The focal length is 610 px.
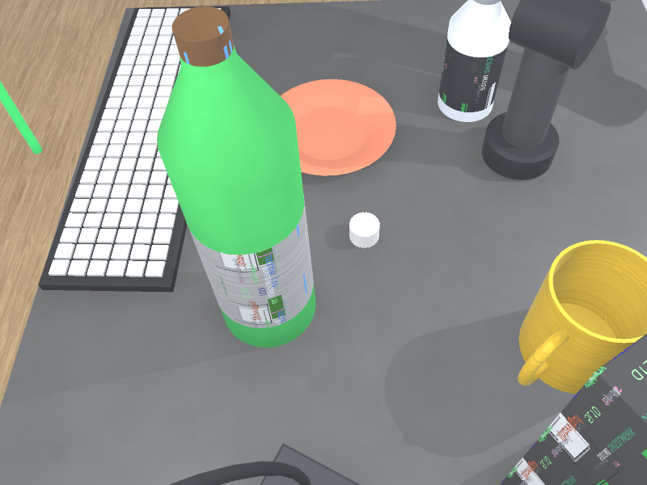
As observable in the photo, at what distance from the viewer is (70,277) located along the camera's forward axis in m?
0.589

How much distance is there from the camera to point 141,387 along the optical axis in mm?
538

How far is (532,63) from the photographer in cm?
54.8

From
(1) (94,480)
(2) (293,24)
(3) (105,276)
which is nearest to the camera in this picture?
(1) (94,480)

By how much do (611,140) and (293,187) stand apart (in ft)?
1.439

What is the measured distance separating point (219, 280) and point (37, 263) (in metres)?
1.344

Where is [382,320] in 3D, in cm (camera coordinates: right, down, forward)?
(5.5, 7.2, 56.4)

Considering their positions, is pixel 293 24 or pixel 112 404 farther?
pixel 293 24

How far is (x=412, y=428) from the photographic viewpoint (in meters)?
0.508

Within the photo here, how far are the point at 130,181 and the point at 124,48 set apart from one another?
226 mm

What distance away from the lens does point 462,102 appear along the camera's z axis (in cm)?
67.8

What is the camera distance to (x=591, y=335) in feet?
1.435

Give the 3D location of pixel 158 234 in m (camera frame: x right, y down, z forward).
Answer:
(-0.164, -0.008, 0.609)

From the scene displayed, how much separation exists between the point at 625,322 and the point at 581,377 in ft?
0.236

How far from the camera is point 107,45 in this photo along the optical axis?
2130mm

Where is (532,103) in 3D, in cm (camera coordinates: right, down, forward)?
(19.8, -13.2, 57.9)

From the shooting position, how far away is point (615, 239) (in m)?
0.603

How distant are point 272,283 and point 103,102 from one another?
0.395 meters

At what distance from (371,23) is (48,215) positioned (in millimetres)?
1254

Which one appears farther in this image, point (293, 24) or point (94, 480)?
point (293, 24)

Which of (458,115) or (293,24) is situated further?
(293,24)

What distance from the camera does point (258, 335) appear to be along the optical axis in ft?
1.754

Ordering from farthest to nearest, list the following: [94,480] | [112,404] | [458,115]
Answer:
[458,115] > [112,404] > [94,480]
